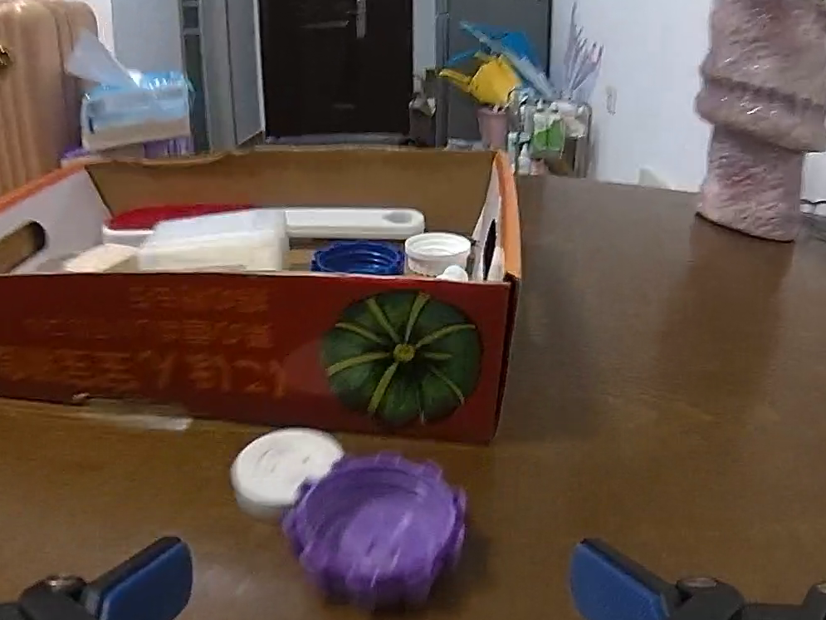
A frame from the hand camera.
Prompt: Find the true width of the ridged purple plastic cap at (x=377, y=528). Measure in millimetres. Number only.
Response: 54

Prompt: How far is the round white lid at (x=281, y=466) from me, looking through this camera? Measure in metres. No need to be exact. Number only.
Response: 0.22

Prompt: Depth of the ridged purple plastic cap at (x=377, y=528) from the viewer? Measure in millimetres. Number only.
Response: 180

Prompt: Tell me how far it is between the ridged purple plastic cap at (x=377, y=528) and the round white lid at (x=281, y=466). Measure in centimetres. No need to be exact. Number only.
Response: 6

